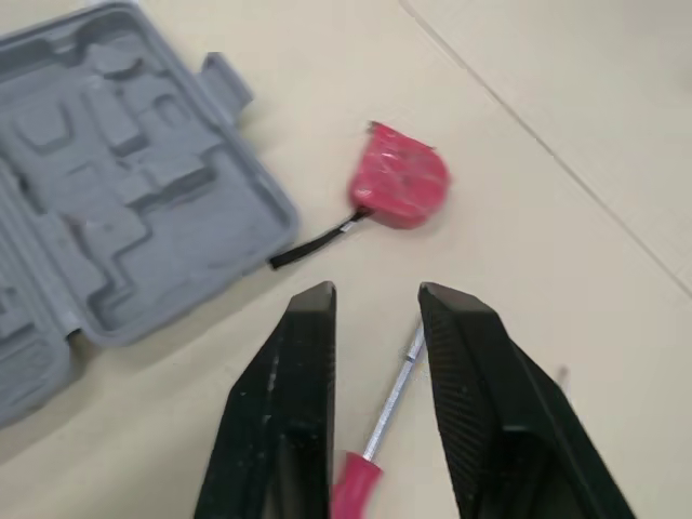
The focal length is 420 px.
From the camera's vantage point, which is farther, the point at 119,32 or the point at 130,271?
the point at 119,32

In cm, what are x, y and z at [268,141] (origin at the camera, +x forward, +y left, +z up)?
(25.5, 4.7, 7.1)

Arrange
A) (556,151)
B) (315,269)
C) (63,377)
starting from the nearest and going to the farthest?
(63,377) → (315,269) → (556,151)

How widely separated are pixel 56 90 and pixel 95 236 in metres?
0.100

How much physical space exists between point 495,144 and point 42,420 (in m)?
0.297

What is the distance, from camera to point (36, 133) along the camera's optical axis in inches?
9.26

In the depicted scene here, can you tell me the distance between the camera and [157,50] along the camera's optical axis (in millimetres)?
254

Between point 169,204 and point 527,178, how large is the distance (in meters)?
0.222

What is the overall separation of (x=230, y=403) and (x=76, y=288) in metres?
0.180

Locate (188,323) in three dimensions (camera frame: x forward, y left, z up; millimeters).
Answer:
(215, 80, -33)

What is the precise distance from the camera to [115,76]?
251 millimetres

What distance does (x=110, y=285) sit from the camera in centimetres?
20.9

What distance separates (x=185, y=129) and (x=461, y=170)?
17.0 centimetres

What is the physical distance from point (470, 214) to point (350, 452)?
0.154m

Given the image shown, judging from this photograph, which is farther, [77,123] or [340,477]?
[77,123]

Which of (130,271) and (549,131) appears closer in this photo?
(130,271)

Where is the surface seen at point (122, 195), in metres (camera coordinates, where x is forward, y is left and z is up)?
(0.226, 0.120, 0.034)

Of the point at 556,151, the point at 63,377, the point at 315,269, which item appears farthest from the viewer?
the point at 556,151

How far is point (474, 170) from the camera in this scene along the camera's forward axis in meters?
0.274

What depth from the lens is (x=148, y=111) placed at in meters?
0.246

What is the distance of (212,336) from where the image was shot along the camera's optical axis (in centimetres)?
21.4

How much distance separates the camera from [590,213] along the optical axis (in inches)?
10.88

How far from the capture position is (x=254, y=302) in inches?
8.77
